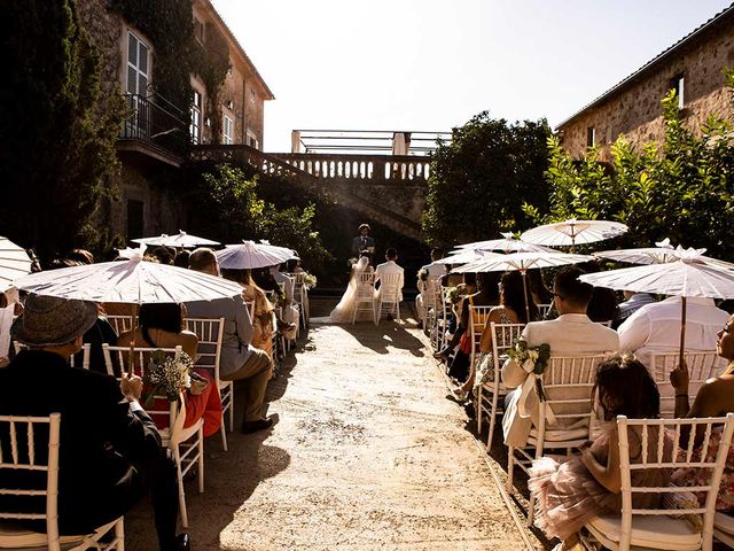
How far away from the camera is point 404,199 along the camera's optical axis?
19469mm

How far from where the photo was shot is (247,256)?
21.6 ft

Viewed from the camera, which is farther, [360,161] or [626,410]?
[360,161]

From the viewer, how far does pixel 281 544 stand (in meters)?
3.37

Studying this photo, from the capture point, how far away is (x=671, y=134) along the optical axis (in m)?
6.27

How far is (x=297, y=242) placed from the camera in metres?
14.0

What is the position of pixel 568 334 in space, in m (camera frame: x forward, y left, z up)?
(3.65, -1.21, -0.35)

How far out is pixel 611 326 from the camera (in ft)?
16.8

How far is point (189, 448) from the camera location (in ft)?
13.4

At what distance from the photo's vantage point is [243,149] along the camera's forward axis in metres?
17.9

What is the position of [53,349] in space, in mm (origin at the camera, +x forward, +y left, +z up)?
(2404, 1237, -292)

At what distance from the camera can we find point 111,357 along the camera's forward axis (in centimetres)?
405

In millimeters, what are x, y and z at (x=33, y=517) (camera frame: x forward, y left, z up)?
(2240, 1224, -887)

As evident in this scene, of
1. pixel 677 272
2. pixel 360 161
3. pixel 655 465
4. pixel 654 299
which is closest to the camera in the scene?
pixel 655 465

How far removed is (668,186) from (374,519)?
14.8 ft

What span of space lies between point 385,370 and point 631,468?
221 inches

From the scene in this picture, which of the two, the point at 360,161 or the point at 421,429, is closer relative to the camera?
the point at 421,429

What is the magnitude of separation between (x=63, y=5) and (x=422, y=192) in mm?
12453

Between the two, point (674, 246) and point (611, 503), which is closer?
point (611, 503)

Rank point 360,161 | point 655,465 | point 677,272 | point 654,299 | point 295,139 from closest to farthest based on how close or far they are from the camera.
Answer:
1. point 655,465
2. point 677,272
3. point 654,299
4. point 360,161
5. point 295,139

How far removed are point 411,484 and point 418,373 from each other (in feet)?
11.8

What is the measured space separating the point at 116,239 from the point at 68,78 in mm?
2661

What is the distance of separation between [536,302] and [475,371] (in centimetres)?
92
